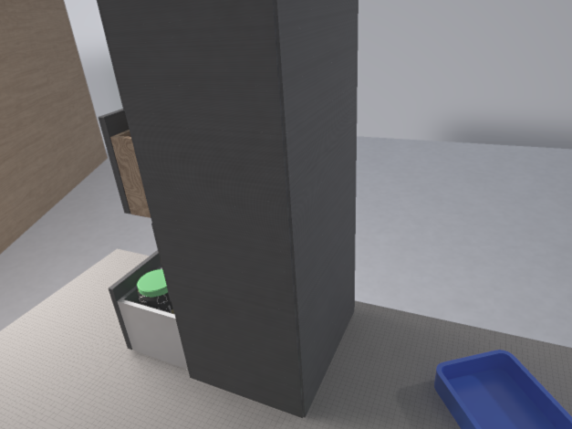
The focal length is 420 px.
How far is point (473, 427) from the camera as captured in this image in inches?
24.69

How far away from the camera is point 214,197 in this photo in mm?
563

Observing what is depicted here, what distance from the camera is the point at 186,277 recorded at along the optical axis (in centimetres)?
66.3

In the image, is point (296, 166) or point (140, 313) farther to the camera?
point (140, 313)

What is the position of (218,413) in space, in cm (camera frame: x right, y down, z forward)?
(-11.6, 34.1, 71.8)

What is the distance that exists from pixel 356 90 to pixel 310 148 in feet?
0.692

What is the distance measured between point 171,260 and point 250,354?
0.653ft

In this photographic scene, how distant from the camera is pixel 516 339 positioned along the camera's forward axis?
2.710 feet

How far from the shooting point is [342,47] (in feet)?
2.013

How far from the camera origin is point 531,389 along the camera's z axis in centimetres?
69.6

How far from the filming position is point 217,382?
76.0 cm

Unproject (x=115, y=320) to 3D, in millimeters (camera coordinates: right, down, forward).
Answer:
(-387, 241, 951)

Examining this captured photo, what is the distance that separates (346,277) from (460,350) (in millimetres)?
257

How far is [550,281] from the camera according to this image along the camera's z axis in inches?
96.52

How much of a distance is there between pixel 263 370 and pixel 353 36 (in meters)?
0.547

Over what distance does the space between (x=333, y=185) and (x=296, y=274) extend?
170 mm

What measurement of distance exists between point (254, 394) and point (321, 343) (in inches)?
5.73

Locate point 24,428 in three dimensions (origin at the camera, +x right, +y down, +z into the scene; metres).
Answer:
(-0.450, 0.367, 0.716)

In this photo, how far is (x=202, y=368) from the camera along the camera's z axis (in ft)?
2.488
